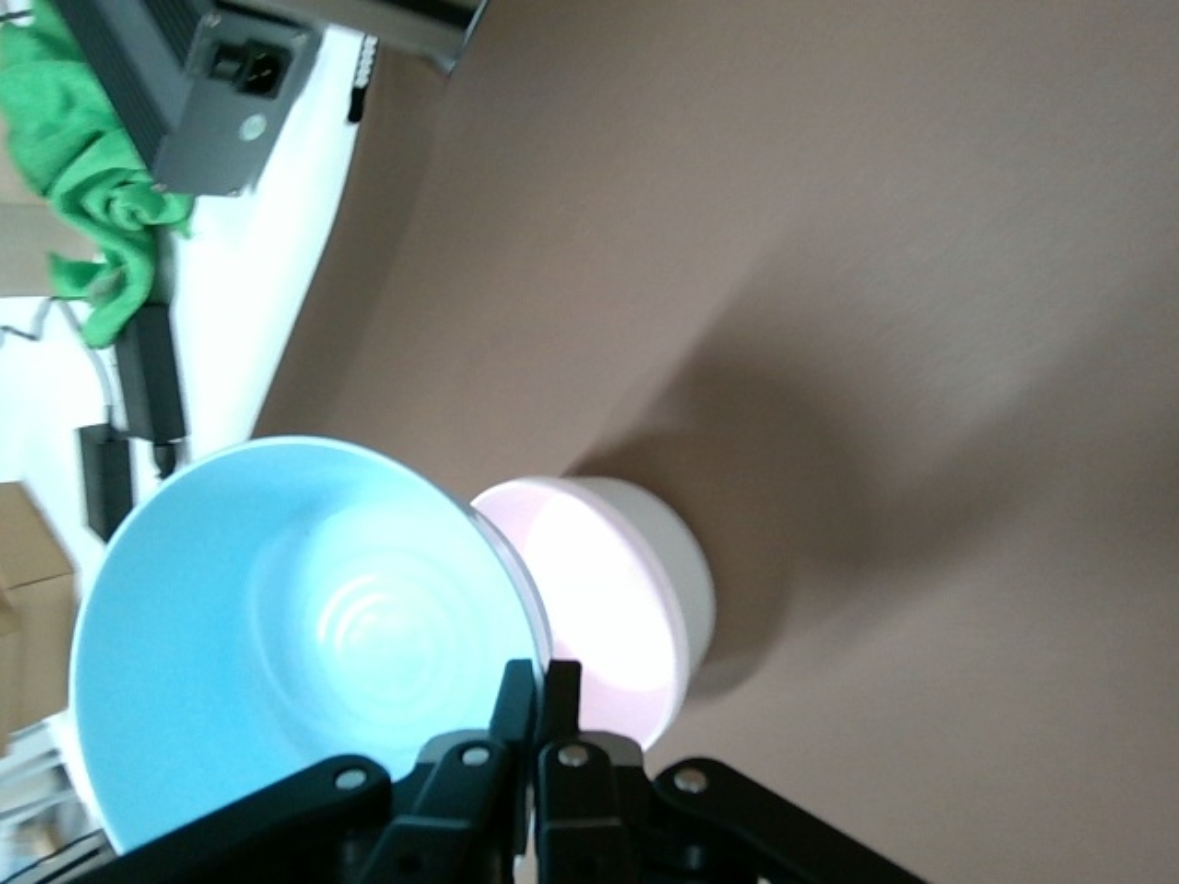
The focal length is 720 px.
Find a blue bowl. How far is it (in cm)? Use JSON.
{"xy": [297, 628], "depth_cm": 19.5}
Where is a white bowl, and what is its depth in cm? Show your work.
Position in the image: (686, 577)
Opposite edges: (564, 480), (679, 710)
Apparent span = sqrt((679 - 564)^2 + (710 - 480)^2) = 257 px
Physical span: about 9.4 cm
Distance = focal length * physical span / apparent span = 720 * 9.4 / 257 = 26.3 cm
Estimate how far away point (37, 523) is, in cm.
85.6
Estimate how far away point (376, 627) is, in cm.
19.3
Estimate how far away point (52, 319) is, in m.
0.706
